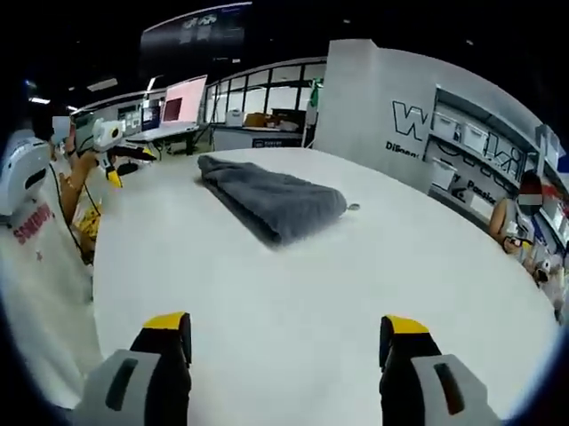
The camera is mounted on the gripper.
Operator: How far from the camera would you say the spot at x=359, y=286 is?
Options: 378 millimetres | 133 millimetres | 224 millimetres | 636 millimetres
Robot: 224 millimetres
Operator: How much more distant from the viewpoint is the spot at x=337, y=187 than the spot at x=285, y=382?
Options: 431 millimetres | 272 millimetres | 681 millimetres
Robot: 431 millimetres
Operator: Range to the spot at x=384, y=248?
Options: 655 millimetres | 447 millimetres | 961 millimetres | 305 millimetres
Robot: 305 millimetres
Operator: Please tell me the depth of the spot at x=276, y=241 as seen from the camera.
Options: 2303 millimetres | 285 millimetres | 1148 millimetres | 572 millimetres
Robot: 285 millimetres
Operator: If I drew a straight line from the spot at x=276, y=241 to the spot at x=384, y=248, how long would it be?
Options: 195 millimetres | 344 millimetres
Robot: 195 millimetres
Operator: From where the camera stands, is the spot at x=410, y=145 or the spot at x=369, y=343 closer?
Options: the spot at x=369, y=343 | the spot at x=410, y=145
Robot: the spot at x=369, y=343
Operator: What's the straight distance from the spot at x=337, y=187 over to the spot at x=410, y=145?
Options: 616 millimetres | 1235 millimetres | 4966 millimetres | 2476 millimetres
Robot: 2476 millimetres
